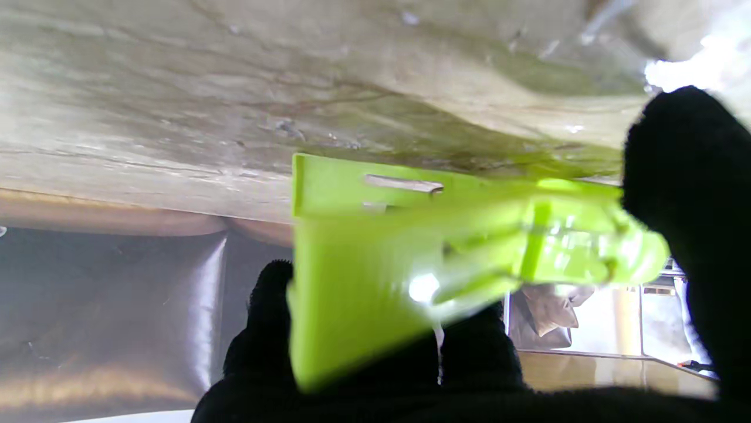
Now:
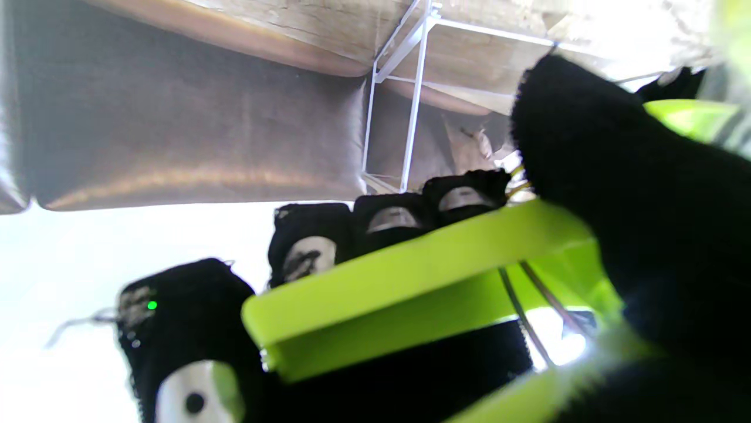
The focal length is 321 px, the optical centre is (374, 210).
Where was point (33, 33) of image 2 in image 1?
[226, 273]
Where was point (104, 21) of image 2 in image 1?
[267, 255]
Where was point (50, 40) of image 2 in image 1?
[235, 276]
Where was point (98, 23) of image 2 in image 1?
[263, 257]
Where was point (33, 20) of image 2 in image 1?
[228, 264]
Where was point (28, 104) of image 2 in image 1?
[217, 324]
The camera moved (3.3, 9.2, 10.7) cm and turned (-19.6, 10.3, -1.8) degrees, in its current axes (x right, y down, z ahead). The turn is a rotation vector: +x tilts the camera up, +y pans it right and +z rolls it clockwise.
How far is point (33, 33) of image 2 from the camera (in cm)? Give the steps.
In image 1: (226, 273)
Lens distortion: too large to triangulate
Depth by eye ~ 27.5 cm
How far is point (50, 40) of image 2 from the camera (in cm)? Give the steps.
In image 1: (235, 276)
Lens distortion: too large to triangulate
Depth by eye ~ 28.3 cm
